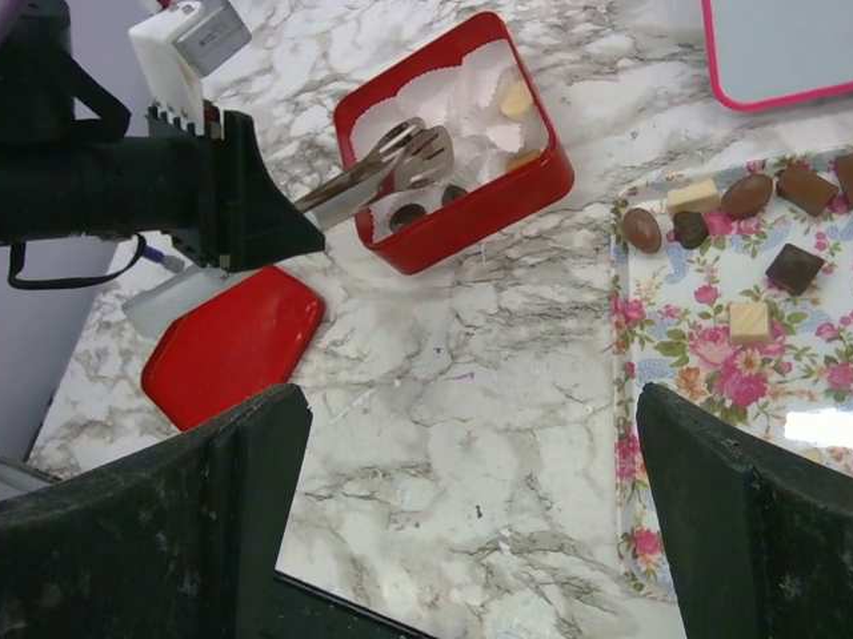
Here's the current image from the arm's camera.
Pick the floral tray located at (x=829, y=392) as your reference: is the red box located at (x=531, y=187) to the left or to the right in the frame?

left

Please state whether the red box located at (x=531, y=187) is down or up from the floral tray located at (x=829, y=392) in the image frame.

up

